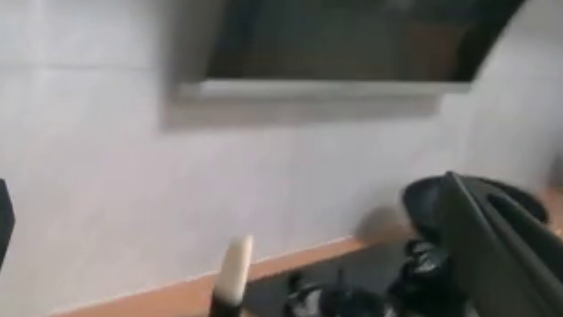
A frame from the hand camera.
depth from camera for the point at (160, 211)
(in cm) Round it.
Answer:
Close to 101 cm.
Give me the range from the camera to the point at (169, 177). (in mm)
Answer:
It's about 1008 mm away.
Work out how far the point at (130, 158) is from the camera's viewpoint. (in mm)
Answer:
The depth is 936 mm.
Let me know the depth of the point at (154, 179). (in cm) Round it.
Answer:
Depth: 99 cm.
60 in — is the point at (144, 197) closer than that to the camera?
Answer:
Yes.
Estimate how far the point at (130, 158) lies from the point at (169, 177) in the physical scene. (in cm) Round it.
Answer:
Looks like 10 cm.
